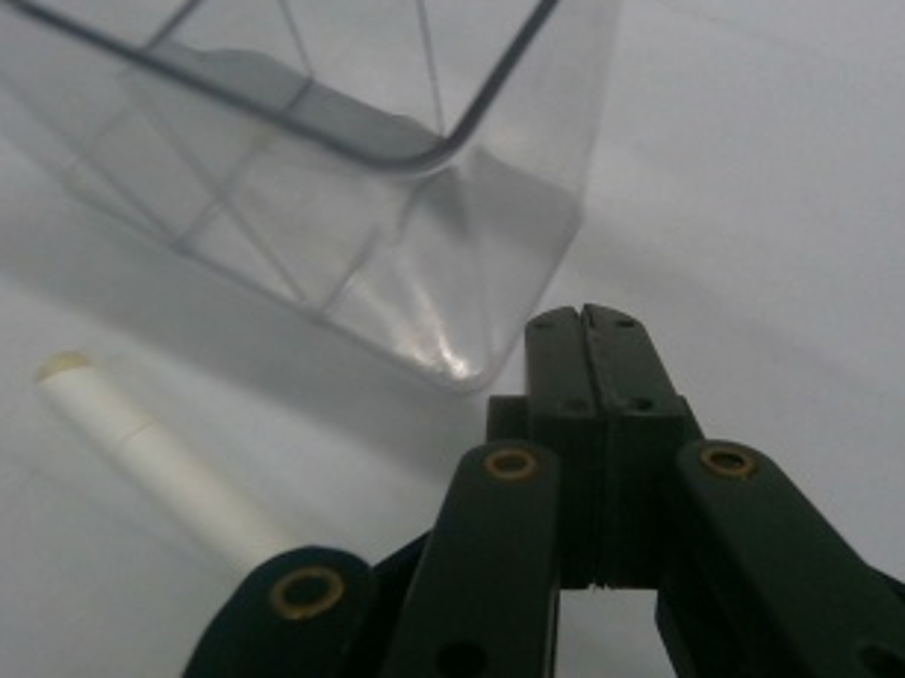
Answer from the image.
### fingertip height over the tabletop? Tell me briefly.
I'd estimate 0.033 meters.

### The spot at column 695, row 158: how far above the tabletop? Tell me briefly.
It's 0.000 meters up.

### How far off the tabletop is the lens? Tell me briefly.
The camera is at 0.140 meters.

